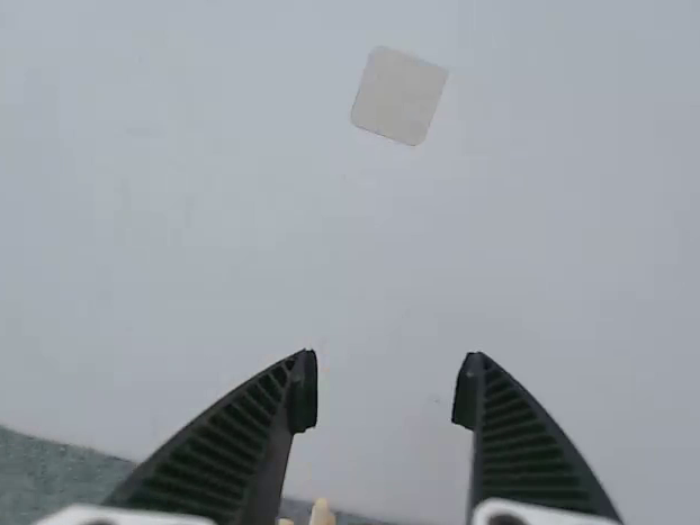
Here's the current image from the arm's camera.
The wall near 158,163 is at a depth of 0.378 metres.
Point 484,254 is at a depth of 0.379 metres.
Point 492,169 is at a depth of 0.360 metres.
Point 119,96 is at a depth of 0.367 metres.
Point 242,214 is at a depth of 0.384 metres.
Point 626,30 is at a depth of 0.325 metres.
